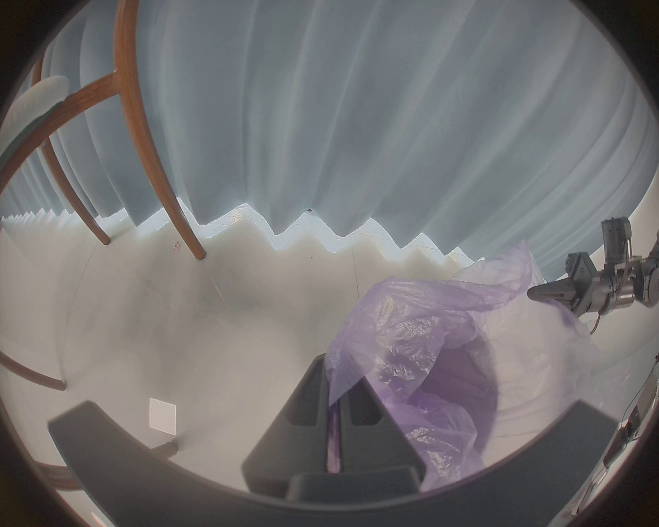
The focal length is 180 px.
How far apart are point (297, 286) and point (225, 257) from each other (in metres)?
0.19

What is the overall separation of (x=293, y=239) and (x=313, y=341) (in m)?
0.27

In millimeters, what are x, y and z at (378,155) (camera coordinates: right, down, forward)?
(93, -210, 306)

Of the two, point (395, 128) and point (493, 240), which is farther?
point (493, 240)

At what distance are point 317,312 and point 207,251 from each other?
31.5 centimetres

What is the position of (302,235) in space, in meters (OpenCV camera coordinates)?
(-0.078, -0.082, 0.499)

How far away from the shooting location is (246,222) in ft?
1.55

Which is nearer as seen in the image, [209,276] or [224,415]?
[224,415]

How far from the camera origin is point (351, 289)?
45.6cm

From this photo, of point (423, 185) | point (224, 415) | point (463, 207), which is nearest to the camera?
point (224, 415)

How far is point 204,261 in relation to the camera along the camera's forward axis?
38.2cm

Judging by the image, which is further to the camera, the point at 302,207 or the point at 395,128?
the point at 302,207

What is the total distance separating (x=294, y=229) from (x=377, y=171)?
0.28 meters

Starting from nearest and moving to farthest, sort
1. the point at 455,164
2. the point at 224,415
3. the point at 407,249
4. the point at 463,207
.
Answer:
the point at 224,415
the point at 455,164
the point at 463,207
the point at 407,249

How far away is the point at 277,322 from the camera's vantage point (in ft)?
1.20

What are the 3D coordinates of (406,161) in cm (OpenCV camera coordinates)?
(18.5, -24.9, 37.4)

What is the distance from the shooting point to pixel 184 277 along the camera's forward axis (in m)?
0.35

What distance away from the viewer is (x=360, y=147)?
1.048 ft

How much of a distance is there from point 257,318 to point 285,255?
17.3 cm

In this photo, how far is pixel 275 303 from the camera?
1.261 ft

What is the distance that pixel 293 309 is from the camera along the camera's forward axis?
0.39 meters

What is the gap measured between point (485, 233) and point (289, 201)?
0.70m

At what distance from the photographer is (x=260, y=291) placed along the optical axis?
38.9 centimetres
